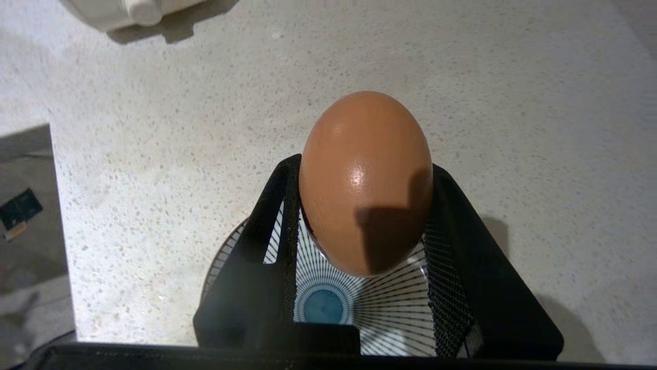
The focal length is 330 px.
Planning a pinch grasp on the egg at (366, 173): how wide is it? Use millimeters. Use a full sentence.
A grasp on the egg at (366, 173) requires a jaw opening of about 39 millimeters.
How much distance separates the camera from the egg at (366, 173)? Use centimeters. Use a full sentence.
From the viewpoint of this photo, the egg at (366, 173) is 8.7 centimeters away.
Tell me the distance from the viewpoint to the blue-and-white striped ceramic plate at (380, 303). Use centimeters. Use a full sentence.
Along the camera's viewing axis, the blue-and-white striped ceramic plate at (380, 303) is 26.1 centimeters out.
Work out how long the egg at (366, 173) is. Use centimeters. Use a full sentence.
Based on the photo, the length of the egg at (366, 173) is estimated at 5.5 centimeters.
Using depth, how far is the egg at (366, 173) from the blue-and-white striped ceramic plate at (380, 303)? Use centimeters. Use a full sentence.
The vector from the egg at (366, 173) to the blue-and-white striped ceramic plate at (380, 303) has a length of 20.2 centimeters.
